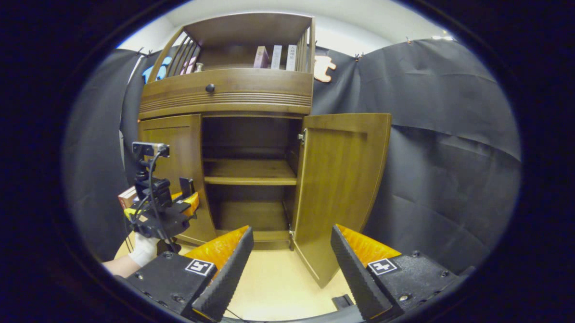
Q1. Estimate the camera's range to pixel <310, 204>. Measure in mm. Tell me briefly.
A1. Seen from the camera, pixel <310, 204> lies at a depth of 403 mm.

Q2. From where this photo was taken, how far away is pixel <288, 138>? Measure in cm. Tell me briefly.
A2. Looking through the camera, pixel <288, 138> is about 69.7 cm away.

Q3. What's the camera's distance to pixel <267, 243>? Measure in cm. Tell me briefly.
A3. From the lens, pixel <267, 243> is about 59.8 cm away.

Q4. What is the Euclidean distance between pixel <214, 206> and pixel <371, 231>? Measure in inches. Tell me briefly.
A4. The segment joining pixel <214, 206> and pixel <371, 231> has a length of 39.8 in.

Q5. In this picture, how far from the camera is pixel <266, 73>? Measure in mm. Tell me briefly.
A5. Relative to the camera, pixel <266, 73> sits at a depth of 375 mm.

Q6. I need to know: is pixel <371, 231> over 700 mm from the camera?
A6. Yes.

